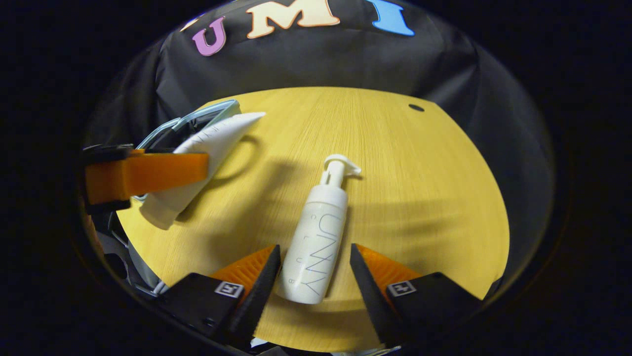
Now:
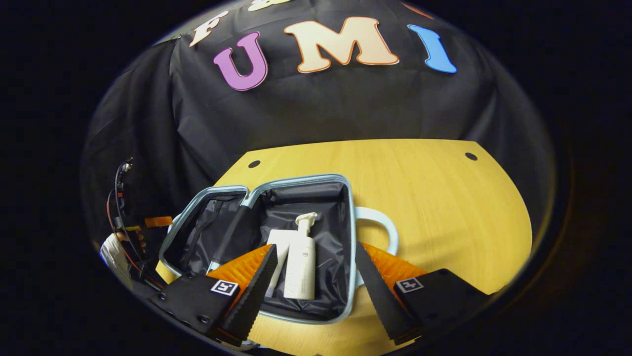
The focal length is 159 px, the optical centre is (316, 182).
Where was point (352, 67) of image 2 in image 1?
[294, 30]
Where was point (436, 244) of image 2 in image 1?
[296, 163]
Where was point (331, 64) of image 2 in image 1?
[274, 29]
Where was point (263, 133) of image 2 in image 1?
[220, 87]
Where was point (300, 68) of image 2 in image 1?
[249, 35]
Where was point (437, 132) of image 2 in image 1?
[383, 86]
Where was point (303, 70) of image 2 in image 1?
[251, 36]
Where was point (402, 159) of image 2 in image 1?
[321, 100]
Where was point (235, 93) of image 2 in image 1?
[203, 58]
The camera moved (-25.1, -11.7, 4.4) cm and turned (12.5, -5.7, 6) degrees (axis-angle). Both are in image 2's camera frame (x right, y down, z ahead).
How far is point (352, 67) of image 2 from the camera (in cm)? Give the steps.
In image 1: (294, 30)
Lens distortion: too large to triangulate
Estimated depth: about 43.0 cm
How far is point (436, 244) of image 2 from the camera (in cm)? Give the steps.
In image 1: (296, 163)
Lens distortion: too large to triangulate
Estimated depth: about 23.0 cm
